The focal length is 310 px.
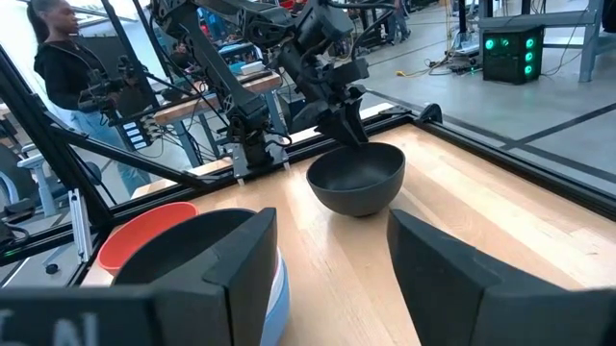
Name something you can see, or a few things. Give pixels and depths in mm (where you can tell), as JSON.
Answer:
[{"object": "person", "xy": [58, 58]}, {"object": "loose black bowl", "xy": [355, 178], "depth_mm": 537}]

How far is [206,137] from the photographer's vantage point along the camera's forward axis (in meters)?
2.487

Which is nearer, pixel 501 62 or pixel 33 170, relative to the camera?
pixel 33 170

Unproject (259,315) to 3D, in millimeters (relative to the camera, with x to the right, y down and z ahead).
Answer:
(-12, 37, 80)

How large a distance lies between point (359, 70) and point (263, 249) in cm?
44.6

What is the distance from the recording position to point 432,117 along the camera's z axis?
703 mm

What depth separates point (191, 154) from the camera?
84.86 inches

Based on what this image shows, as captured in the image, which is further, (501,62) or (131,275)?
(501,62)

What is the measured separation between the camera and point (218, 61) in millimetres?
639

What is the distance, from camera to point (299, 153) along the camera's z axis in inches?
28.34

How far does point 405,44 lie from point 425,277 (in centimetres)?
629.6

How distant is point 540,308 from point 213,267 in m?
0.058

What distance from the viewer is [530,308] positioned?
0.049 m

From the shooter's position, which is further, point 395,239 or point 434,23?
point 434,23

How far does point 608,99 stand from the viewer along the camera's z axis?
2.415 m

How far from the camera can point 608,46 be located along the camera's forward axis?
2.914 meters

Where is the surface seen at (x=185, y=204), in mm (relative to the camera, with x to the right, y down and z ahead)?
(-204, 54, 518)

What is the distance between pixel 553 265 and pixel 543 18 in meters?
3.667
